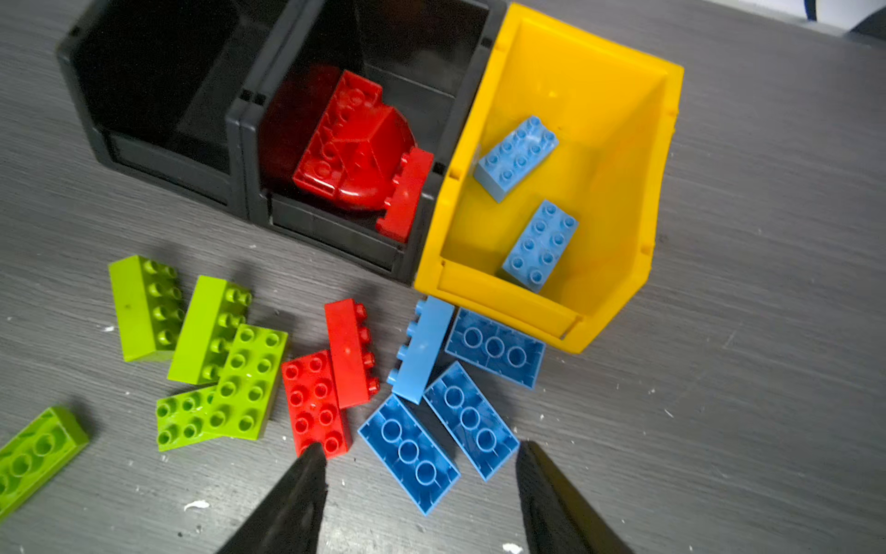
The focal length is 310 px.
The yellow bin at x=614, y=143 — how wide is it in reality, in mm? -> 120
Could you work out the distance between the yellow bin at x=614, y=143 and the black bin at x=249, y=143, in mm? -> 256
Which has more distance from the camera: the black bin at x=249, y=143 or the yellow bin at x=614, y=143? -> yellow bin
